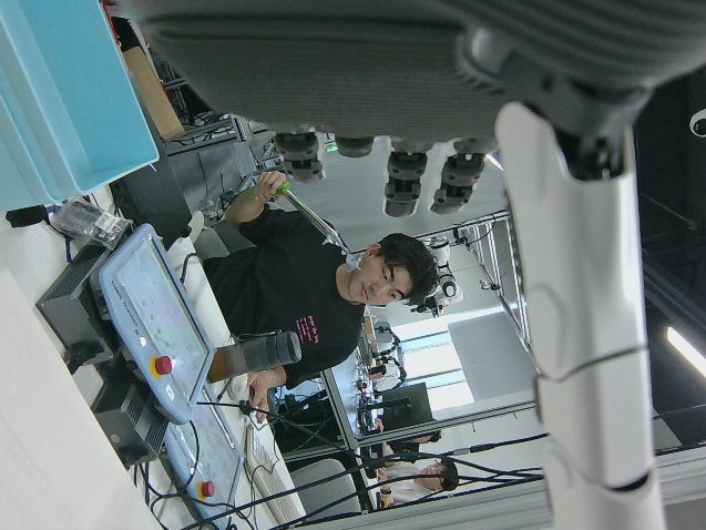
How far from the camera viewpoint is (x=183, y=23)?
0.075 metres

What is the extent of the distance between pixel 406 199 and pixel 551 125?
0.566 feet

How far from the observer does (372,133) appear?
0.314 feet

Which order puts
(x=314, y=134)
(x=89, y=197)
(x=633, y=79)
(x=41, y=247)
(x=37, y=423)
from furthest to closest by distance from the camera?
(x=89, y=197) > (x=41, y=247) > (x=37, y=423) > (x=314, y=134) > (x=633, y=79)

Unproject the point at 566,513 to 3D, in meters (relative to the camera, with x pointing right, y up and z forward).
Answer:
(0.042, -0.049, 0.101)

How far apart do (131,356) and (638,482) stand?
772mm

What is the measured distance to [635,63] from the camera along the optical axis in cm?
6.2

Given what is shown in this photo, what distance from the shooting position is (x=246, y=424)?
1.334 m

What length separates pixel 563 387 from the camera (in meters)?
0.092

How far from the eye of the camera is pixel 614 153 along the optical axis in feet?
0.234

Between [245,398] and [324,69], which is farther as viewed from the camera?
[245,398]

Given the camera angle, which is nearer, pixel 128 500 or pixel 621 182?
pixel 621 182

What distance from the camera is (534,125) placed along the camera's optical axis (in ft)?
0.239

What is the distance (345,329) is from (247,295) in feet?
1.126

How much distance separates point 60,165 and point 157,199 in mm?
591

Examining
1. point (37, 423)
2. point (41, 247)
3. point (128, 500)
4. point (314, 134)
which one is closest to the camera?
point (314, 134)

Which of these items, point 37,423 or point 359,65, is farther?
point 37,423

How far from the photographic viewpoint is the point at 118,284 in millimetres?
757

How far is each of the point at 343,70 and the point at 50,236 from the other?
2.727 feet

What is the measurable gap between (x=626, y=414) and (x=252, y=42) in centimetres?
8.7

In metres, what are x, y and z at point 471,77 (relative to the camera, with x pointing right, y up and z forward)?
(0.018, 0.029, 0.078)

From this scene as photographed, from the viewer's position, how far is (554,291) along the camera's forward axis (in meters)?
0.083

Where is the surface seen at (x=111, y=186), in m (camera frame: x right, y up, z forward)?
(-0.460, 0.149, 0.976)
